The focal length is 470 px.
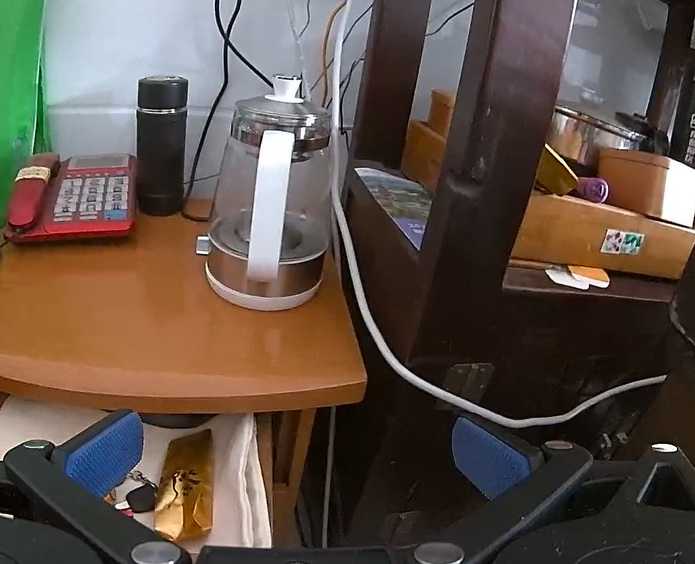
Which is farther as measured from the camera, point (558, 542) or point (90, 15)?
point (90, 15)

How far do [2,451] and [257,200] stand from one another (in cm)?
37.2

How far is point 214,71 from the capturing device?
673 mm

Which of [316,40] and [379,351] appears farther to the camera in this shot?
[316,40]

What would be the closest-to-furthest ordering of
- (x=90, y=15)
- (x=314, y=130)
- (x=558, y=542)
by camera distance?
(x=558, y=542) → (x=314, y=130) → (x=90, y=15)

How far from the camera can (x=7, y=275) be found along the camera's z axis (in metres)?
0.470

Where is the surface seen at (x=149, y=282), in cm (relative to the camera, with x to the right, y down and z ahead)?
(-22.4, 0.0, 51.3)

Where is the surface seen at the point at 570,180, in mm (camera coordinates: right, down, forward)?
(192, -87, 375)

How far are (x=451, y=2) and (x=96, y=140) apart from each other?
610 millimetres

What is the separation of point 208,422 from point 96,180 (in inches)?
14.99

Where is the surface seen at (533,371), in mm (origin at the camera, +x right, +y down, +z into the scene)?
(193, 90, 466)

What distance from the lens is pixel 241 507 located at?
365 millimetres

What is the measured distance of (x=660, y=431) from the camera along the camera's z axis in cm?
30.7

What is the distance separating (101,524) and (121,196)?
0.621 m

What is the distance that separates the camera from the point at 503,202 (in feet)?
1.171

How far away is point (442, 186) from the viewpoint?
36.8 cm

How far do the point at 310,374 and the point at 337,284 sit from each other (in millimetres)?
163

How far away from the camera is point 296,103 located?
44.4 centimetres

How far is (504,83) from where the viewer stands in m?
0.308

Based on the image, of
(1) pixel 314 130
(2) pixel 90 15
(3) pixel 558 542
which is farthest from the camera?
(2) pixel 90 15

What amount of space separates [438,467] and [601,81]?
2.284 ft

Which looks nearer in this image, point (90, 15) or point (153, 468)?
point (153, 468)

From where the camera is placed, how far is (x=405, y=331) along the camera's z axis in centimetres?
42.5
